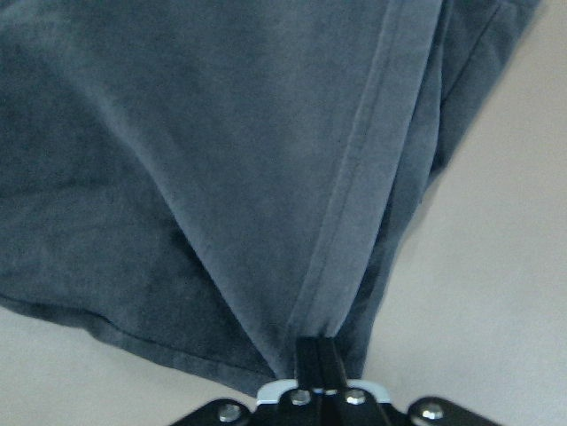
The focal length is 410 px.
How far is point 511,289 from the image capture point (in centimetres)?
18.3

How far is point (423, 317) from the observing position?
18.2cm

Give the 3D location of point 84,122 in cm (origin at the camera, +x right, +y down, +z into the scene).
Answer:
(-9.3, -4.1, 19.0)

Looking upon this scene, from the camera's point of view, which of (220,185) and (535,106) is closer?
(220,185)

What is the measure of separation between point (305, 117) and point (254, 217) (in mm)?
52

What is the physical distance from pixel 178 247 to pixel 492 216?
14.6 centimetres

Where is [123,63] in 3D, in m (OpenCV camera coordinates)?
(-0.074, -0.068, 0.188)

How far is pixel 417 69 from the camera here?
191 millimetres

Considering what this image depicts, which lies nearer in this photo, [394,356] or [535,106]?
[394,356]

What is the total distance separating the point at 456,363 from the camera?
6.99 inches

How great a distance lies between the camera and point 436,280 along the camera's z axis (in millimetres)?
185

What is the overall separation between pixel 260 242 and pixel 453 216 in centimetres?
9.1

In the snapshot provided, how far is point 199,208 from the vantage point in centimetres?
17.8

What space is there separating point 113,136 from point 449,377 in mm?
183

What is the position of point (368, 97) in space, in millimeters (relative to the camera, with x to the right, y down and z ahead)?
(39, -52, 187)

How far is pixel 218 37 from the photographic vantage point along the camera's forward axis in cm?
19.5

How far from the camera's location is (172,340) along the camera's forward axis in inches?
6.94

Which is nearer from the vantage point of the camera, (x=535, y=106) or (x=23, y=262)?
(x=23, y=262)

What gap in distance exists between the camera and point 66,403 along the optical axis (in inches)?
7.05

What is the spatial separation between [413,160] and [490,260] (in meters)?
0.057

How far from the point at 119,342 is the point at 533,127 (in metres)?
0.217
